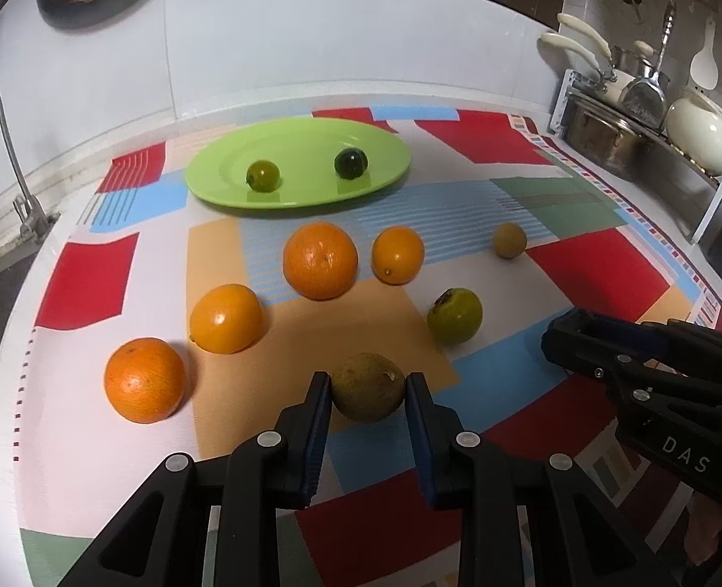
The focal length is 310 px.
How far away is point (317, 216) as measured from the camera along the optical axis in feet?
0.745

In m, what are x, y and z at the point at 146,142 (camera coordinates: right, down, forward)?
(-0.289, -0.205, 0.310)

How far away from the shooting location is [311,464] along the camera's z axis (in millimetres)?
73

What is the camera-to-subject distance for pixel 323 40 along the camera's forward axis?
0.319 meters

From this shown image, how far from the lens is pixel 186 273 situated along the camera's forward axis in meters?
0.182

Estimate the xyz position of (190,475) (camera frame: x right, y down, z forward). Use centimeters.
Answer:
(-4.3, 4.5, 6.0)

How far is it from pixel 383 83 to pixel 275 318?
1.361ft

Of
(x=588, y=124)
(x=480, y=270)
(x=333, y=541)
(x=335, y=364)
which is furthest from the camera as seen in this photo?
(x=588, y=124)

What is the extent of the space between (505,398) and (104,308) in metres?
0.249

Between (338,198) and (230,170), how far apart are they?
5.37 inches

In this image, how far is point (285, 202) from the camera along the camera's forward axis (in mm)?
207

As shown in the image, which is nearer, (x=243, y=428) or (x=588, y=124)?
(x=243, y=428)

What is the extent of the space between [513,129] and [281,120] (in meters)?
0.406

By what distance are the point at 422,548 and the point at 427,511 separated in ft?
0.054

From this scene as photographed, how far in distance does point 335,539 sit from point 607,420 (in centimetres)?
15.4

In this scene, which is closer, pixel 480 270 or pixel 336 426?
pixel 336 426

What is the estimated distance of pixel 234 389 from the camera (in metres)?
0.133

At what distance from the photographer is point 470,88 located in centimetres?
44.0

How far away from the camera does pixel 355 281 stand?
0.604 ft

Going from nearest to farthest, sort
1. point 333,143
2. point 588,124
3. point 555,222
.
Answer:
point 555,222
point 333,143
point 588,124

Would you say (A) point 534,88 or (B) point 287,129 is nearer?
(B) point 287,129

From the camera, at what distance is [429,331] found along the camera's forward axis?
0.162 metres

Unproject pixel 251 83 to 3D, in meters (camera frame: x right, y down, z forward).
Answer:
(-0.149, -0.284, 0.333)
